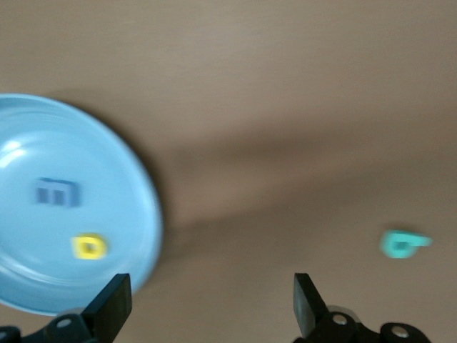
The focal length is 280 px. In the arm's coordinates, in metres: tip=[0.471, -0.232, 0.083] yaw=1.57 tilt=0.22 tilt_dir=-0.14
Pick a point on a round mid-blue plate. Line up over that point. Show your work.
Round mid-blue plate: at (81, 218)
Spot straight below the gripper: (222, 213)
Offset right in the image ~ -0.127 m
Offset up in the image ~ -0.001 m
Image right, in the arm's axes = (cos(yaw), sin(yaw)) = (cos(1.57), sin(1.57)) = (0.001, 1.000)
Image up, in the arm's axes = (-sin(yaw), cos(yaw)) = (-1.000, 0.001)
Move = offset right * image right + offset up * image up = -0.127 * (0.001, 1.000) + (-0.001) * (-1.000, 0.001) = (0.001, -0.127) m
Goal = tip + move = (0.471, -0.232) + (0.001, -0.127) = (0.472, -0.359) m
Length of the move = sqrt(0.001**2 + (-0.127)**2) = 0.127 m
Lined up already (within 0.02 m)? 0.127 >= 0.02, so no
